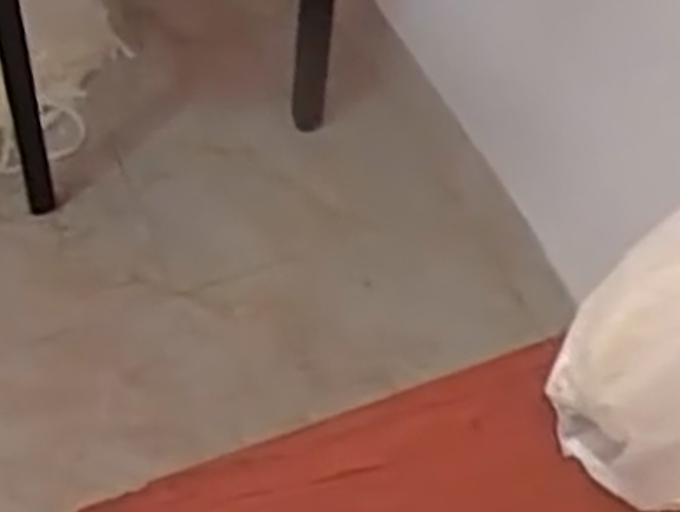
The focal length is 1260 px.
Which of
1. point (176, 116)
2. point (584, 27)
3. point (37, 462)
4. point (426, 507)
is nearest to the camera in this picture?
point (426, 507)

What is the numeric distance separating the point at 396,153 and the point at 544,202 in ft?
0.60

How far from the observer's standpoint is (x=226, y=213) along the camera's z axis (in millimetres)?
1478

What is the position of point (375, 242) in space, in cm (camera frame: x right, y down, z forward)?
(4.1, -1.5, 147.1)

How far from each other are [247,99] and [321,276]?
0.33 m

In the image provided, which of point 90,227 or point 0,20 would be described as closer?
point 0,20

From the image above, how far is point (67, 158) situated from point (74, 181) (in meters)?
0.04

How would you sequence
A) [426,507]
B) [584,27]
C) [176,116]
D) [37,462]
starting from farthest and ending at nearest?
[176,116] > [584,27] > [37,462] > [426,507]

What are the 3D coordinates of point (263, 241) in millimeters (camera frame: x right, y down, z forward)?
(-88, -17, 1446)

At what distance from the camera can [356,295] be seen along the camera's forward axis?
55.87 inches

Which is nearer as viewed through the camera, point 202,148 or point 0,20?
point 0,20

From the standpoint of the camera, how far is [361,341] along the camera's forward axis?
1370 mm

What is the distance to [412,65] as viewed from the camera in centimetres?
156.6

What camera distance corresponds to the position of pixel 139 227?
4.743ft

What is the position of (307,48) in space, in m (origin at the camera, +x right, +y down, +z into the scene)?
(-0.039, -0.248, 1.497)

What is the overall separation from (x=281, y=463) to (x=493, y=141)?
0.90m

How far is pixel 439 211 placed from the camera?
149.8cm

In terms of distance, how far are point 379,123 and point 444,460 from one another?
3.048 ft

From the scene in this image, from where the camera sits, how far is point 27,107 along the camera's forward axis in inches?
54.03

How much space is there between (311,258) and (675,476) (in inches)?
31.97

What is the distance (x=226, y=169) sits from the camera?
1.51m

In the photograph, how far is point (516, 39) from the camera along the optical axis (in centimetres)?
145.3

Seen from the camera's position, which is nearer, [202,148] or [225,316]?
[225,316]
